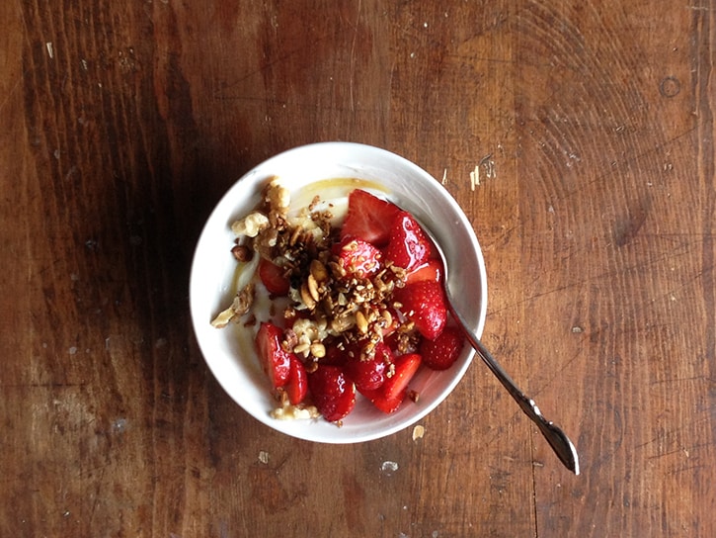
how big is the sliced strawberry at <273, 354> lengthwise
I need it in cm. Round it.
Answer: Approximately 3 centimeters.
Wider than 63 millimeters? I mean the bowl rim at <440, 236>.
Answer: Yes.
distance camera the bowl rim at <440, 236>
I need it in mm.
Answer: Approximately 525 millimeters.
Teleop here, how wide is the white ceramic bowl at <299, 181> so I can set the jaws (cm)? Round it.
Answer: Approximately 15 centimeters.
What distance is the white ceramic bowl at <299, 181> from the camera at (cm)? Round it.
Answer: Approximately 53 centimeters.
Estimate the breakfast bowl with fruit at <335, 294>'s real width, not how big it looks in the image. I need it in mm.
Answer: Approximately 152 millimeters.
